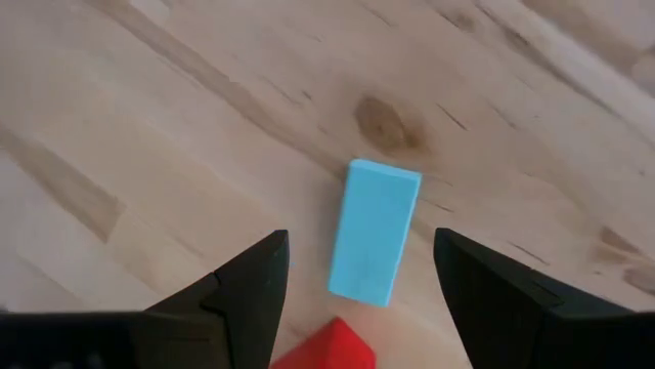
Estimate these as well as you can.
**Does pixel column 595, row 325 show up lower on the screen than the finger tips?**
Yep.

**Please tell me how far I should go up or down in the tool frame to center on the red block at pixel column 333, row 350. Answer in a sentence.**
On the wrist cam picture, the red block at pixel column 333, row 350 is away from where the fingers aim, vertically, by 6.7cm down.

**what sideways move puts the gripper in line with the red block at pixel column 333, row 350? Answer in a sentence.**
For the fingers to line up with the red block at pixel column 333, row 350, the hand should shift 1.1cm to the left.

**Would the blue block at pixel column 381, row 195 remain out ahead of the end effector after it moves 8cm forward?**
Nope.

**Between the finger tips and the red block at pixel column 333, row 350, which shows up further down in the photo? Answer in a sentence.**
The red block at pixel column 333, row 350 is further down in the photo.

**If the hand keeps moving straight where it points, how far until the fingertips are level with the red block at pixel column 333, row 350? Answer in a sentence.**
Looking down the gripper's axis, the fingertips are behind the red block at pixel column 333, row 350 by 1.9cm.

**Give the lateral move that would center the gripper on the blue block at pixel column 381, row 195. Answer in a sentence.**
Laterally, the blue block at pixel column 381, row 195 lies away from the gripper tips by 0.9cm to the right.

